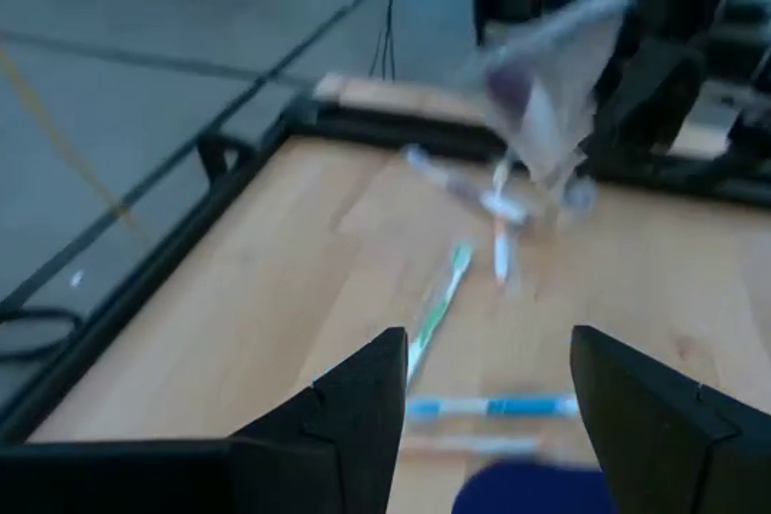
Please tell me the depth of the toothbrush near <463, 250> as seen from the camera. Round it.
Answer: About 0.46m.
